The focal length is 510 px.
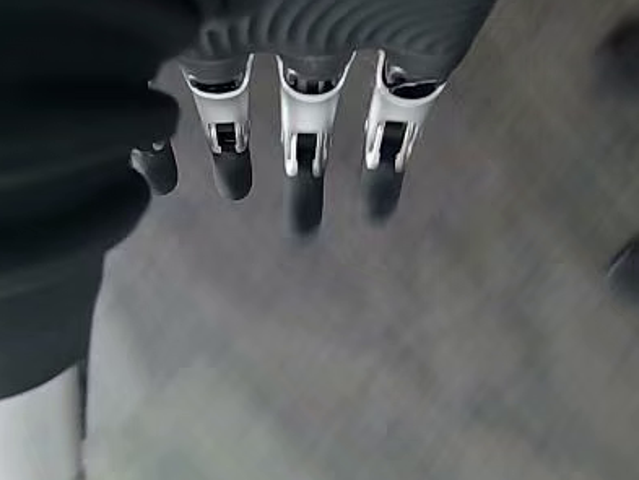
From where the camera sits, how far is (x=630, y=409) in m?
0.667

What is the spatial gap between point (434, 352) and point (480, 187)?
24.2cm

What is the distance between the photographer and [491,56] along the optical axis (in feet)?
1.939

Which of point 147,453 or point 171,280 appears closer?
point 171,280

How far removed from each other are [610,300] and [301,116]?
1.932 feet

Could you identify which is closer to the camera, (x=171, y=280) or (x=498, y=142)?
(x=498, y=142)

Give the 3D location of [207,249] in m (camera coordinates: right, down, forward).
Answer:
(-0.188, 0.017, 0.839)

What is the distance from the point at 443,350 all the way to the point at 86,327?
711 millimetres

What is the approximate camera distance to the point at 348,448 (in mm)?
872

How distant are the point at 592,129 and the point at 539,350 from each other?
27.5cm

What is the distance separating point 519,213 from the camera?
25.27 inches

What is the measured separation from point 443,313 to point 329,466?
15.37 inches

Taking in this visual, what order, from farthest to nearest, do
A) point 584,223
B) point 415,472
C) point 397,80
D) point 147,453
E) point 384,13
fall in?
1. point 147,453
2. point 415,472
3. point 584,223
4. point 397,80
5. point 384,13

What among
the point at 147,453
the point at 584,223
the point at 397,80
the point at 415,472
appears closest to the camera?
the point at 397,80

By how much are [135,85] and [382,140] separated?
0.109 m

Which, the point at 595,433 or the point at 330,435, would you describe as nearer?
the point at 595,433

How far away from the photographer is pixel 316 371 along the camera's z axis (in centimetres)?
83.9

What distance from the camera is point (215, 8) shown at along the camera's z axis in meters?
0.076

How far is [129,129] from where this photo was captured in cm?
6.3

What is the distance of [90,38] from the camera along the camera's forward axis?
0.177 feet

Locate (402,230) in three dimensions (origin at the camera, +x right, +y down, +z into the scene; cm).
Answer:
(10.8, -1.2, 69.4)

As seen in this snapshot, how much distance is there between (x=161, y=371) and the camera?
39.93 inches

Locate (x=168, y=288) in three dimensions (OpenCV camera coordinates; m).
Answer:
(-0.279, 0.091, 0.916)
